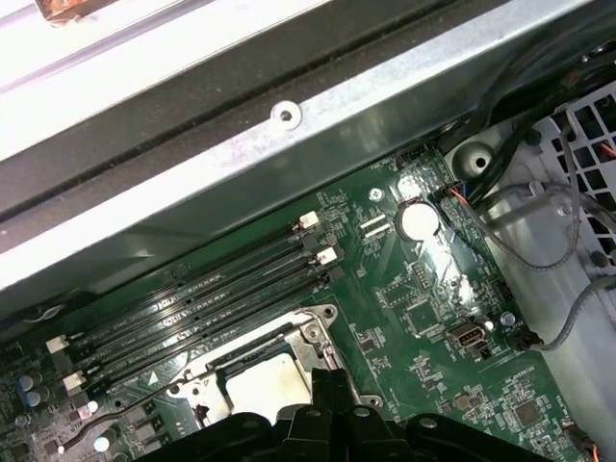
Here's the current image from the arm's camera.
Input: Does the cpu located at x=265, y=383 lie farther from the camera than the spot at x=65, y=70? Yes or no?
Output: no
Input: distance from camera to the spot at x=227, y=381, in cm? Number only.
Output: 19.9
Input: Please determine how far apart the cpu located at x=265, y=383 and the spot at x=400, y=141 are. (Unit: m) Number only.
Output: 0.147
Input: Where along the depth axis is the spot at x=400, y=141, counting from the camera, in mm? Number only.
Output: 201
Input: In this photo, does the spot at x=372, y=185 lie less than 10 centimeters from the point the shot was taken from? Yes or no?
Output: no
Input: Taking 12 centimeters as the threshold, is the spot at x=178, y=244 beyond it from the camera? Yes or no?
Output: yes
